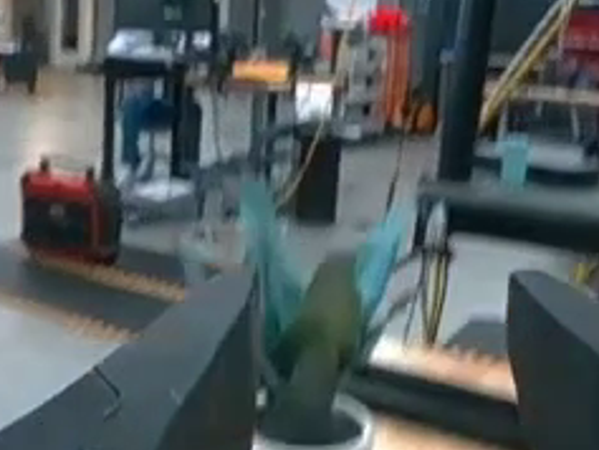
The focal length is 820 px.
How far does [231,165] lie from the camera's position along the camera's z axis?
15.687 ft

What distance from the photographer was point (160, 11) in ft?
14.210

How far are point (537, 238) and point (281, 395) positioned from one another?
570mm

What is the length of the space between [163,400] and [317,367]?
1.539ft

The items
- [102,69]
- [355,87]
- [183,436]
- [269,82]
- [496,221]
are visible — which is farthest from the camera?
[355,87]

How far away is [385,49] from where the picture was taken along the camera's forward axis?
5.039 m

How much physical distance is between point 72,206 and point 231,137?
1.281 metres

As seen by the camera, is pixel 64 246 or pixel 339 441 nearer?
pixel 339 441

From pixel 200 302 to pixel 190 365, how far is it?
18mm

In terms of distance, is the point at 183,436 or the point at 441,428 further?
the point at 441,428

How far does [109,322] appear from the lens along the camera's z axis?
312.7 centimetres

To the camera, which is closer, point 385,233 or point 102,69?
point 385,233

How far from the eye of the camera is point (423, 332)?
1.306 m

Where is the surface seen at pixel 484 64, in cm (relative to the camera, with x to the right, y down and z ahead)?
(23.9, -20.9, 104.5)

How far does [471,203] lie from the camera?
1.067m

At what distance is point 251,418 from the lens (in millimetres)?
101

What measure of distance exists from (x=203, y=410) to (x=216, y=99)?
185.88 inches

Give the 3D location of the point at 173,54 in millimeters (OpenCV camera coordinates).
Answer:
(-675, -916, 4337)

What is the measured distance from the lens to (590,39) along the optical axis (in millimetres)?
3924

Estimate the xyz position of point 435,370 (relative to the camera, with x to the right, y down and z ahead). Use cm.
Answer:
(13.6, 14.3, 82.5)

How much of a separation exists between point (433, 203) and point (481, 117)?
0.447ft

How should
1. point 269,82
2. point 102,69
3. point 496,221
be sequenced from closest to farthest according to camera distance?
point 496,221 < point 102,69 < point 269,82

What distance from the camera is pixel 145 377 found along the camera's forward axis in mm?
75
